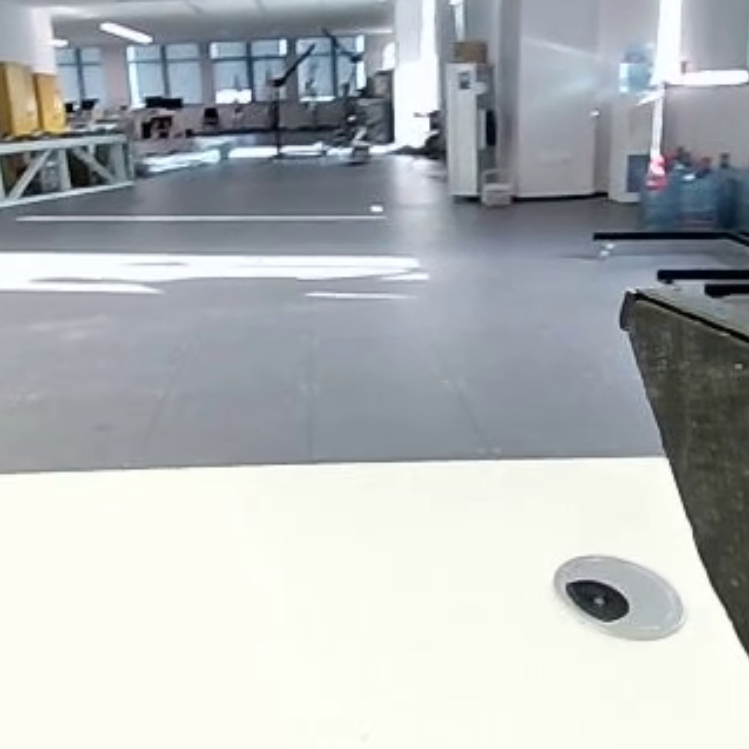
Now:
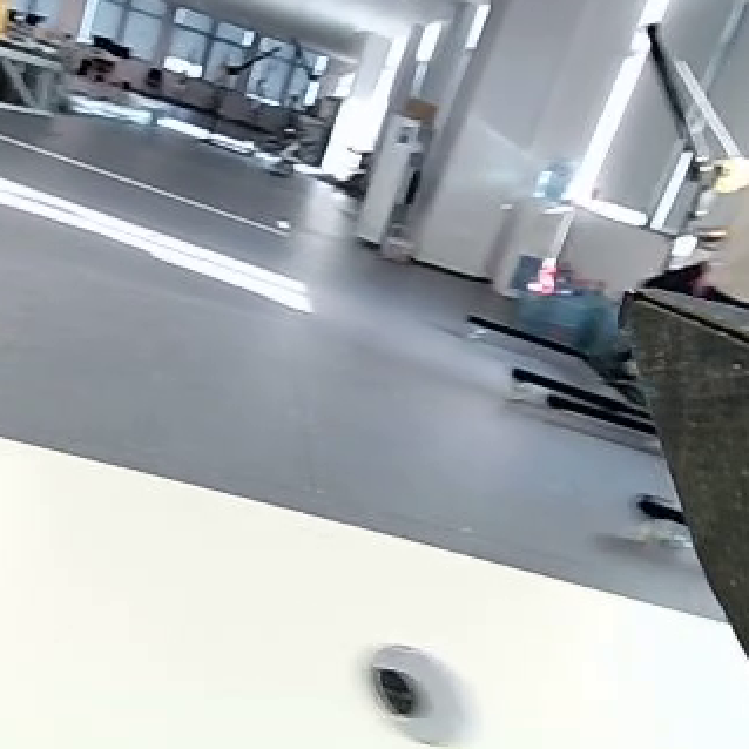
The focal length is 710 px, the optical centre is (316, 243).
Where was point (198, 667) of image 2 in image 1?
[394, 623]
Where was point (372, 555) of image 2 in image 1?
[535, 482]
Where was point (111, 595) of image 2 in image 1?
[297, 580]
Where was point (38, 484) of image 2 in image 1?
[206, 503]
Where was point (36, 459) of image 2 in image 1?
[198, 482]
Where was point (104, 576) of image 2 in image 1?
[286, 565]
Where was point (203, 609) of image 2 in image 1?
[384, 571]
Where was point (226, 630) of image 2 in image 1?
[411, 584]
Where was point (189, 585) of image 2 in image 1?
[365, 554]
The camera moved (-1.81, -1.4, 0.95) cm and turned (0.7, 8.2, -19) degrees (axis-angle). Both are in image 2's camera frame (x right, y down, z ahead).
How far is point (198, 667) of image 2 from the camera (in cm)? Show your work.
In image 1: (394, 623)
Lens distortion: small
Corrected for the turn = (394, 623) rotated by (-0.7, -8.2, 19) degrees = (163, 625)
Shift in y = 625 - 667 = -42 px
Pixels from centre = 625 - 243 = 382 px
Depth = (focal length * move down - pixels from centre * move ahead) / shift = (710 * (-1.4) - 382 * 0.95) / (-42) = (-994 - 362.9) / (-42) = -1356.9 / (-42) = 32.3 cm
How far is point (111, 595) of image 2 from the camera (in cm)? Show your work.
In image 1: (297, 580)
Lens distortion: small
Corrected for the turn = (297, 580) rotated by (-0.7, -8.2, 19) degrees = (81, 557)
Shift in y = 557 - 595 = -38 px
Pixels from centre = 557 - 243 = 314 px
Depth = (focal length * move down - pixels from centre * move ahead) / shift = (710 * (-1.4) - 314 * 0.95) / (-38) = (-994 - 298.3) / (-38) = -1292.3 / (-38) = 34.0 cm
